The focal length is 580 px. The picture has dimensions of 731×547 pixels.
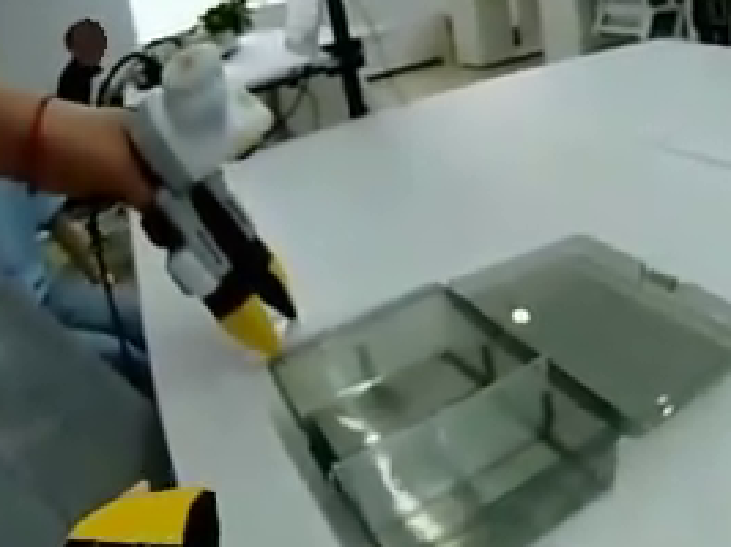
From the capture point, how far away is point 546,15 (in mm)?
3779

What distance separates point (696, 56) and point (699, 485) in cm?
103.8

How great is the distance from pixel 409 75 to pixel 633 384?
200.91 inches

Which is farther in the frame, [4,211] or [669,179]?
[4,211]

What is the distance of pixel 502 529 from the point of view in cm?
21.2

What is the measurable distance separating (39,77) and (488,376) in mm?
5339

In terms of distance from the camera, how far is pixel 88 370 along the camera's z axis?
13.93 inches

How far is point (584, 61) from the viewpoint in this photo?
3.472 ft

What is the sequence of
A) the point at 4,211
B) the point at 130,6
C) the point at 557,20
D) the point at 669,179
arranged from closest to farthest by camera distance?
the point at 669,179 → the point at 4,211 → the point at 557,20 → the point at 130,6

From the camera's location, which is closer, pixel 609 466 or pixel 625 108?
pixel 609 466

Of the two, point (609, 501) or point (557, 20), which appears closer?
point (609, 501)

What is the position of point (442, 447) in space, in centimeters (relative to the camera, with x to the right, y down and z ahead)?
(3.4, 8.2, 26.4)

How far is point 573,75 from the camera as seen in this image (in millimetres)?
956

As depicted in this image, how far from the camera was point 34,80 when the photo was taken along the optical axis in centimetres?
436.2

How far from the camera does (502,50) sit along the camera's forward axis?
186.68 inches

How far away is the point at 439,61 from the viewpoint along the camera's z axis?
5274 mm

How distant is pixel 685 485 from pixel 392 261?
310mm

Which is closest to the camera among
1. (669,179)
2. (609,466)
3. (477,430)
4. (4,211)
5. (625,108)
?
(609,466)

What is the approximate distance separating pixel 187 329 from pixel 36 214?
1077 millimetres

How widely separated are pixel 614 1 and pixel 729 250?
12.011ft

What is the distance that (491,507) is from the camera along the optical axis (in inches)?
7.91

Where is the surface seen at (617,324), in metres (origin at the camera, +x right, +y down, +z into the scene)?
(0.142, 0.030, 0.308)

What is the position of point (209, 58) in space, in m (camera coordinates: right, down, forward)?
(-0.094, -0.120, 0.310)
